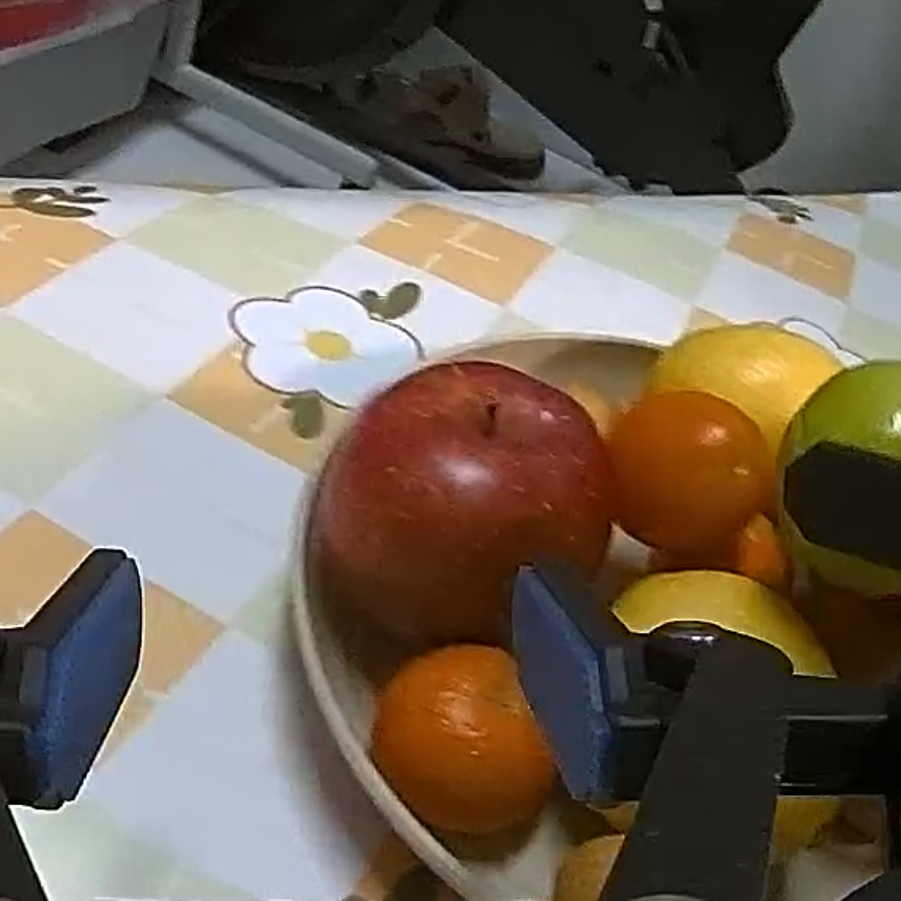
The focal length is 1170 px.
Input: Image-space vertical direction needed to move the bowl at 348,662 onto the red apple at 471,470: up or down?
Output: up
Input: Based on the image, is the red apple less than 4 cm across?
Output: no
